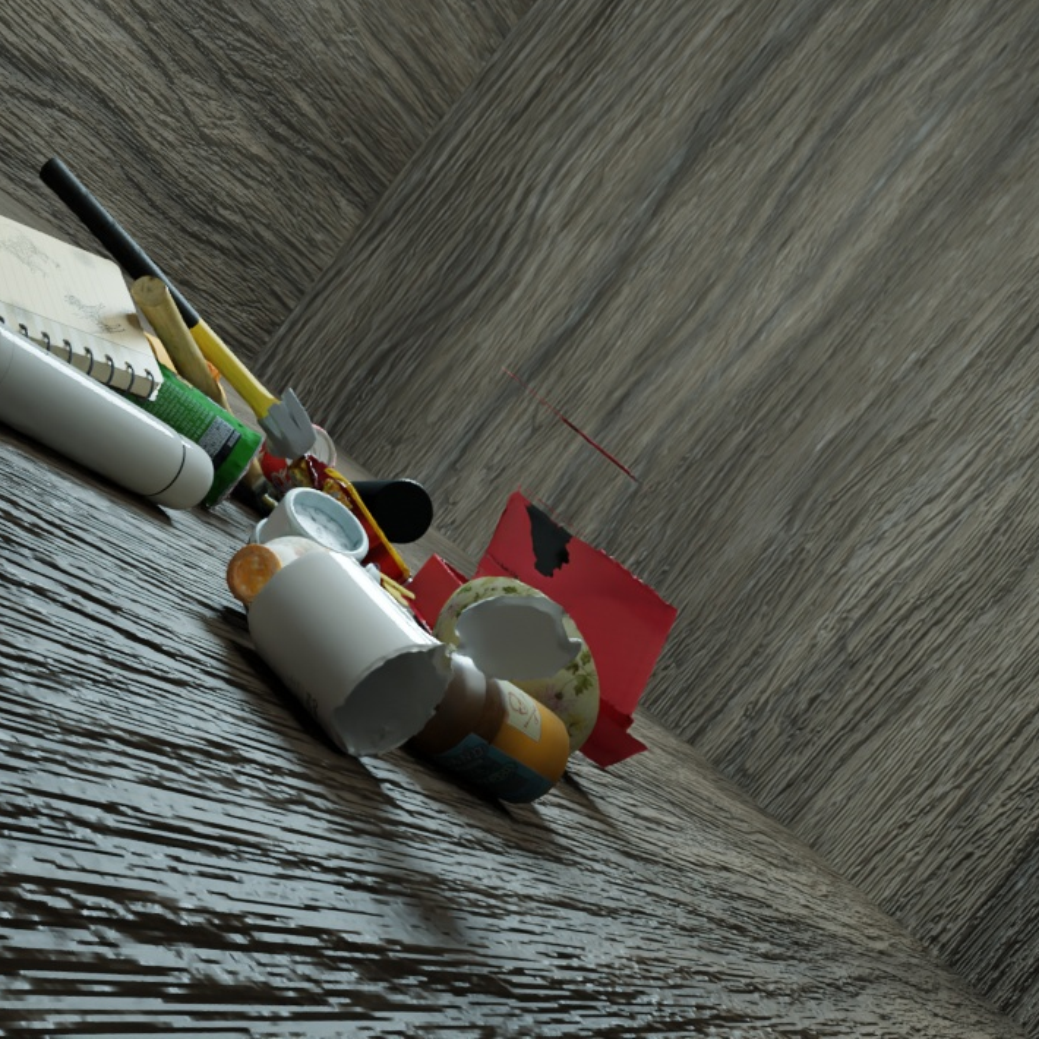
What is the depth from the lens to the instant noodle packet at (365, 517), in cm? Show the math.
Opposite edges: (301, 459), (410, 577)
Real span across the view ≈ 14.6 cm
Span in the image = √((410 - 301)² + (577 - 459)²) = 161 px
Focal length ≈ 1340 px
Depth = focal length · real span / span in the image = 1340 · 14.6 / 161 = 121.5 cm
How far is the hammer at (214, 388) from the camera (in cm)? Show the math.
Opposite edges: (133, 280), (266, 486)
Real span across the view ≈ 21.4 cm
Span in the image = √((266 - 133)² + (486 - 280)²) = 245 px
Depth = focal length · real span / span in the image = 1340 · 21.4 / 245 = 117.0 cm
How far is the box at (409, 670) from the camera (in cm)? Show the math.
Opposite edges: (230, 569), (577, 651)
Real span across the view ≈ 19.3 cm
Span in the image = √((577 - 230)² + (651 - 569)²) = 357 px
Depth = focal length · real span / span in the image = 1340 · 19.3 / 357 = 72.4 cm
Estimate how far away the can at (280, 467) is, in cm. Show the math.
Opposite edges: (262, 479), (335, 444)
Real span across the view ≈ 7.9 cm
Span in the image = √((335 - 262)² + (479 - 444)²) = 81 px
Depth = focal length · real span / span in the image = 1340 · 7.9 / 81 = 130.7 cm
